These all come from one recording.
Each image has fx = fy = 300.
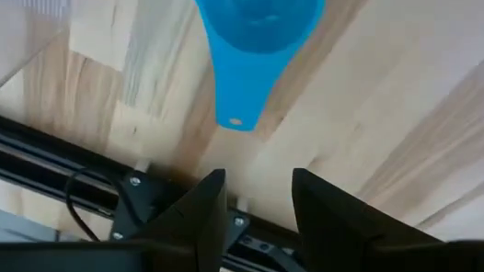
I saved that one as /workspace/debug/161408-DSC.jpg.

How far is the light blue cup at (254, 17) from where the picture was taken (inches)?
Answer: Roughly 7.1 in.
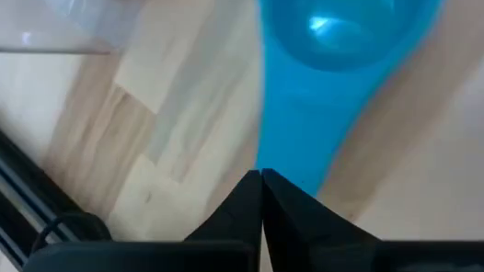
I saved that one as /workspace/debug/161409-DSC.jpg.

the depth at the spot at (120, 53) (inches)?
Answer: Roughly 7.9 in.
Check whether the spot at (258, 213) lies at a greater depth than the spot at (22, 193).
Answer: Nope.
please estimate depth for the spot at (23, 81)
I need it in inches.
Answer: Roughly 9.6 in.
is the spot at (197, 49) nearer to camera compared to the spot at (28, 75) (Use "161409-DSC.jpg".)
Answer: Yep.
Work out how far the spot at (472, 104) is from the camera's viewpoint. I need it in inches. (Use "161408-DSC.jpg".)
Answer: Roughly 8.5 in.
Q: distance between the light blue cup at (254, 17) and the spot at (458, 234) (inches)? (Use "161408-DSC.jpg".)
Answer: Roughly 11.7 in.
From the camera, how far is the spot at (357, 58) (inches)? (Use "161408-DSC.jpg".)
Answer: Roughly 8.1 in.
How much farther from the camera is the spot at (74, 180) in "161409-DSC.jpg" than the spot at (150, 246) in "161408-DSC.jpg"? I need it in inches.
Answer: 7.8 in.
